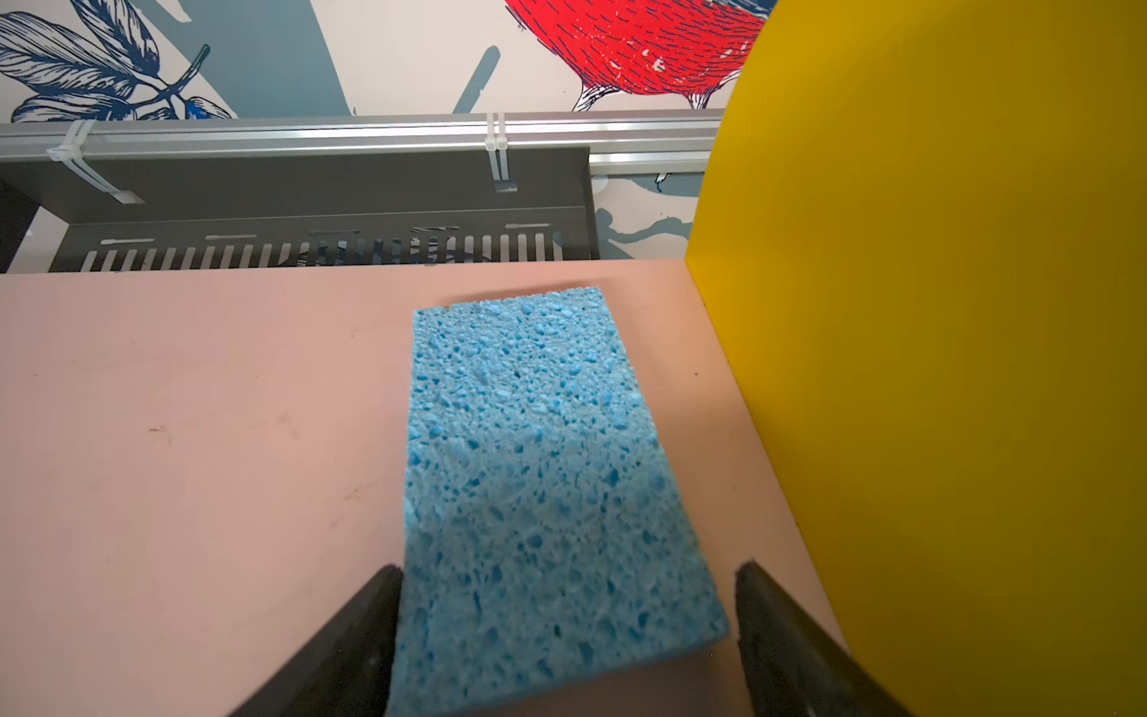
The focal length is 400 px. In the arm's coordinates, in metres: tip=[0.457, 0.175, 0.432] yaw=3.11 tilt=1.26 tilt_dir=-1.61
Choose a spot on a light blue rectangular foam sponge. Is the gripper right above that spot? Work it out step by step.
Light blue rectangular foam sponge: at (533, 464)
Spot straight below the gripper: (567, 583)
Error right in the image ≈ -0.010 m
Error up in the image ≈ 0.029 m
Image right, in the arm's axes = (cos(yaw), sin(yaw)) = (cos(3.11), sin(3.11)) = (-1.000, 0.032)
Image up, in the arm's axes = (-sin(yaw), cos(yaw)) = (-0.032, -1.000)
Move = error right × image right + error up × image up = -0.010 × (-1.000, 0.032) + 0.029 × (-0.032, -1.000) = (0.009, -0.029) m
Target = tip + move = (0.457, 0.175) + (0.009, -0.029) = (0.466, 0.146) m
Distance to move = √(0.009² + (-0.029)²) = 0.030 m
Lined up (within 0.02 m)? 0.030 ≥ 0.02, so no
